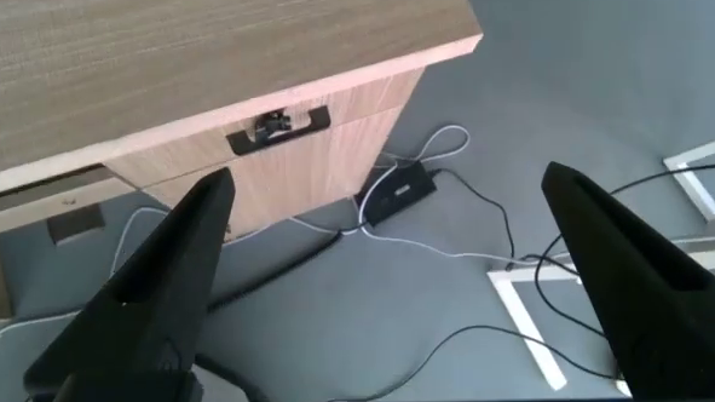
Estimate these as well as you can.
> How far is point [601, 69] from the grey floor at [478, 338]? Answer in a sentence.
The grey floor at [478, 338] lies at a distance from point [601, 69] of about 95.2 cm.
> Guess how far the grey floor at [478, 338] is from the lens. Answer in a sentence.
The z-distance from the camera to the grey floor at [478, 338] is 105.0 cm.
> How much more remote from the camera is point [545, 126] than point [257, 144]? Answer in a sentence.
Point [545, 126] is more remote from the camera than point [257, 144] by 71.7 cm.
